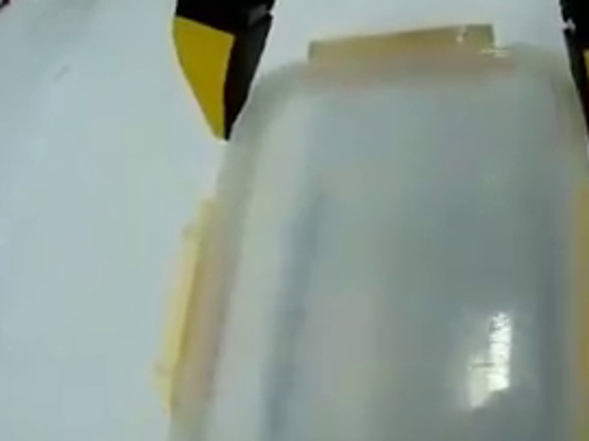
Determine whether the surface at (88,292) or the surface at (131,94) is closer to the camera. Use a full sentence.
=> Between the surface at (88,292) and the surface at (131,94), the one that comes first in depth is the surface at (88,292).
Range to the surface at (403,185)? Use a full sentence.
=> Relative to the camera, the surface at (403,185) sits at a depth of 16.3 cm.
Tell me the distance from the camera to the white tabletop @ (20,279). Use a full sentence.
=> The camera is separated from the white tabletop @ (20,279) by 28.4 cm.
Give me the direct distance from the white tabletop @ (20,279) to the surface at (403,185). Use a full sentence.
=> The distance separating the white tabletop @ (20,279) and the surface at (403,185) is roughly 26.9 cm.
